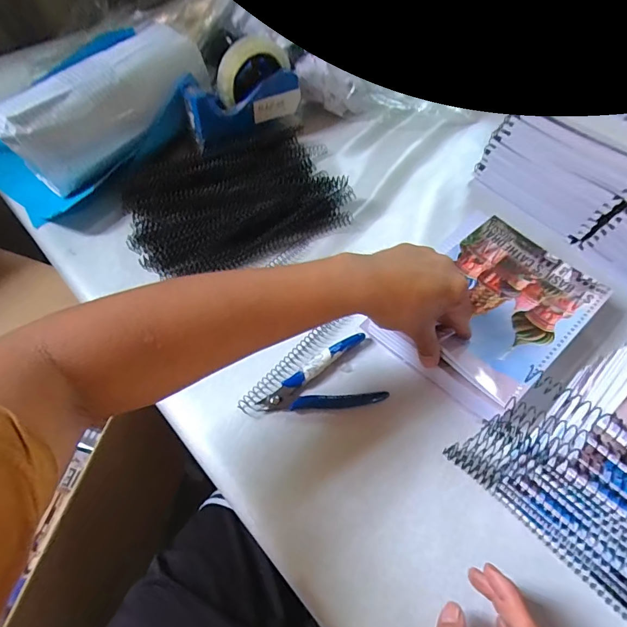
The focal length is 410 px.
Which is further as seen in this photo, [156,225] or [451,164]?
[451,164]

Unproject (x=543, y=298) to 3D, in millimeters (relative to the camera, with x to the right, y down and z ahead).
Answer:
(233, -15, 412)

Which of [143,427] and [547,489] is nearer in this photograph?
[547,489]

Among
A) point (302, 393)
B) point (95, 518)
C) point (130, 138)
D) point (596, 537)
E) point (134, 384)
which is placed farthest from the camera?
point (130, 138)

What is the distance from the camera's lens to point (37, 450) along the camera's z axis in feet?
0.586

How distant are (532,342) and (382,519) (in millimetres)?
212

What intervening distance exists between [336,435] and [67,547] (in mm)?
316

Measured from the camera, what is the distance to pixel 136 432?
44.7 cm

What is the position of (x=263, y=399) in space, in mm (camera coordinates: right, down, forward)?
(-46, 80, 378)

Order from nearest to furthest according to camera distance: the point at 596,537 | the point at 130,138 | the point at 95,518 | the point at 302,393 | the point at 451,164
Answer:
1. the point at 596,537
2. the point at 302,393
3. the point at 95,518
4. the point at 130,138
5. the point at 451,164

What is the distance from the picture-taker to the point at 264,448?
35.8 centimetres

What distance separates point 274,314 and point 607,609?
0.329m

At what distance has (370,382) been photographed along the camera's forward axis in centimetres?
39.5

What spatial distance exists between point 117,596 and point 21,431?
15.32 inches

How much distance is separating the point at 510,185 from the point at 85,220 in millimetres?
521

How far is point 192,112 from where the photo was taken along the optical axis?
1.717ft

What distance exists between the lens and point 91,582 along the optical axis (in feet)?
1.401

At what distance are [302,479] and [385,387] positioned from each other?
115 mm

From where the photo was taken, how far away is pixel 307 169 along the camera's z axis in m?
0.535

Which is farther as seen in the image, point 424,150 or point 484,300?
point 424,150

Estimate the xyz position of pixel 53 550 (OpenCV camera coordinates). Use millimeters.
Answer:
(-272, 248, 425)

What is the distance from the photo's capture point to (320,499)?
33.8cm

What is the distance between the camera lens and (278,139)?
0.564m
